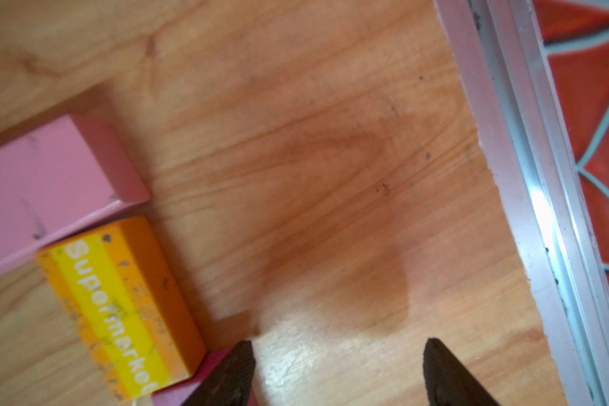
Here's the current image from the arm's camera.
Operator: Up or down relative to the camera picture to get the arm pointing at the light pink block seen at (68,180)?
Robot: Up
Operator: Measure how far the orange block seen at (107,269) sits above or below the gripper's centerline in the wrist view.
Robot: 34 mm up
Operator: From the jaws, how far left or right is the orange block seen at (107,269)?
Robot: 81 mm to the left
Operator: How far in front of the end effector tip, along its axis, is the light pink block seen at (68,180)?
Robot: 12 mm
Operator: For alignment with the light pink block seen at (68,180), what lateral step should the arm take?
Robot: 89 mm to the left
